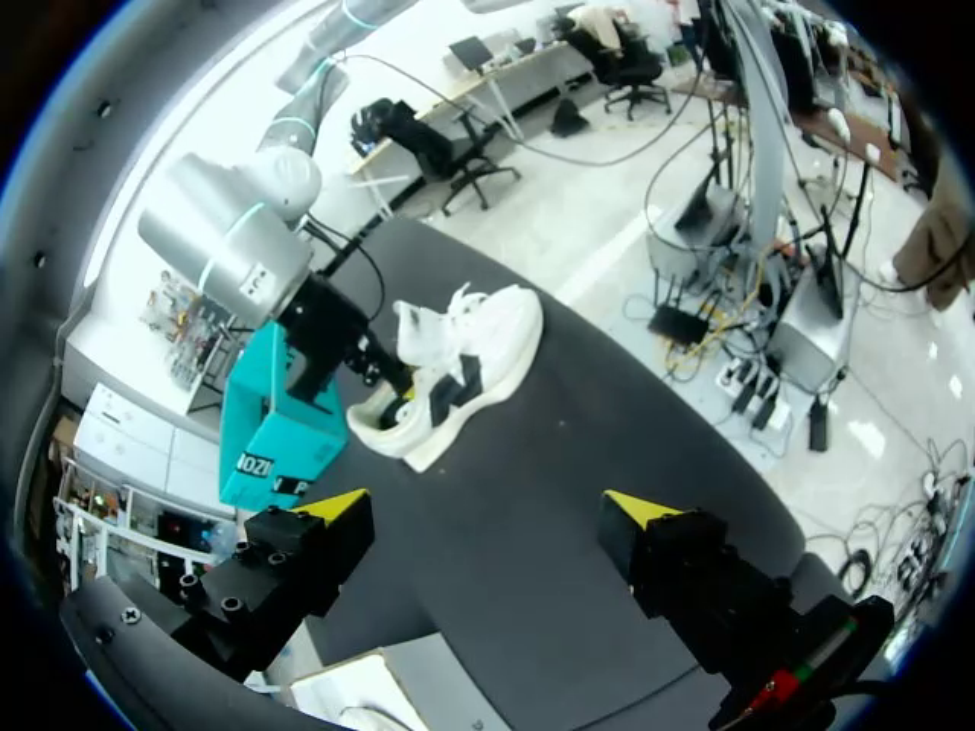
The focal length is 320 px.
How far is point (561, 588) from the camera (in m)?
0.271
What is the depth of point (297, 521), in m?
0.067
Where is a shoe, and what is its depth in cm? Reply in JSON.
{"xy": [473, 354], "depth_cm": 37.5}
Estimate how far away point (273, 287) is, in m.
0.213
